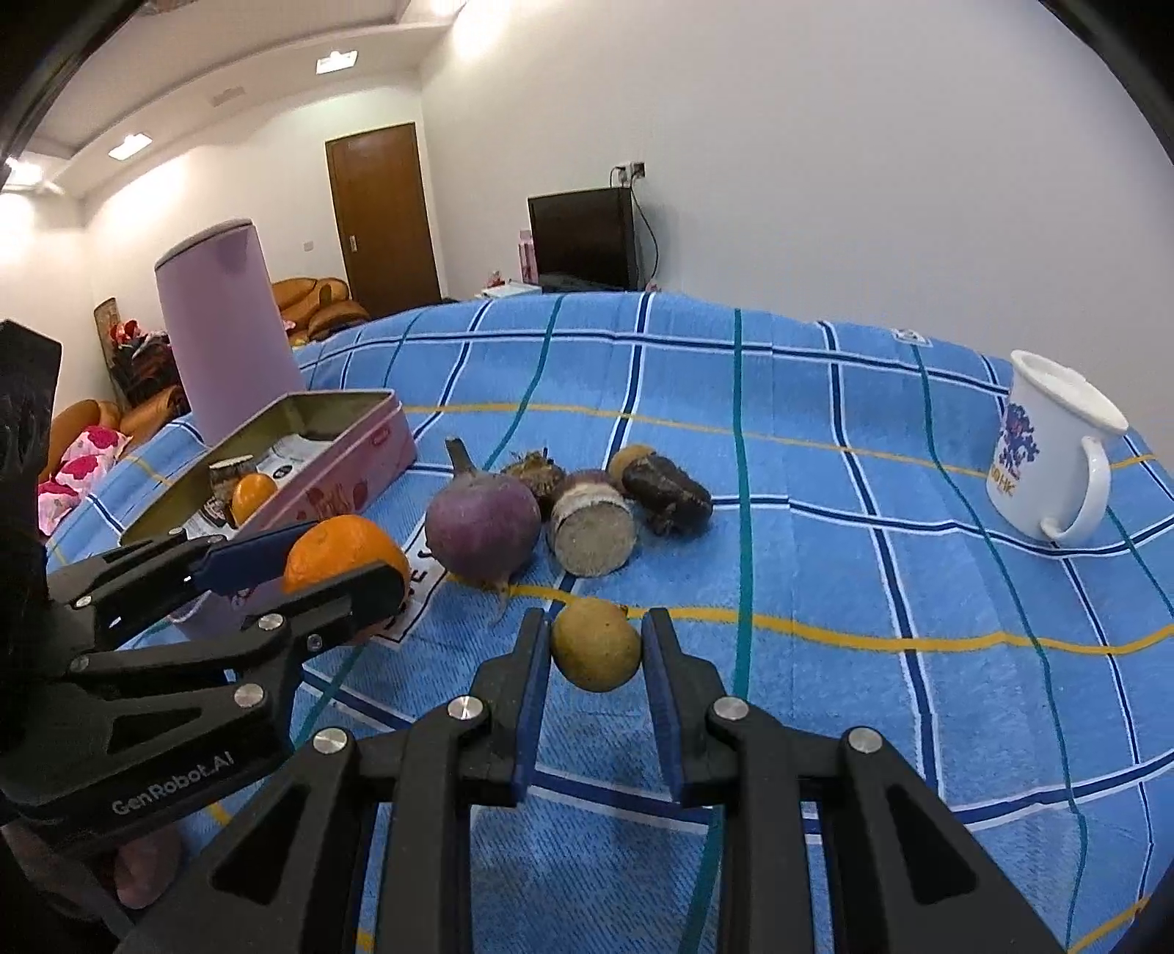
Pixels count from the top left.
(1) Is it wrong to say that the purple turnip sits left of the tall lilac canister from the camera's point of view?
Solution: yes
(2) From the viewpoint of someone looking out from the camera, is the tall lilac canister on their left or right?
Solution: left
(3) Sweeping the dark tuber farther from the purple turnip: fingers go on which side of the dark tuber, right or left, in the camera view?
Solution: left
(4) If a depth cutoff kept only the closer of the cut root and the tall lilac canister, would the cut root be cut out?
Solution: no
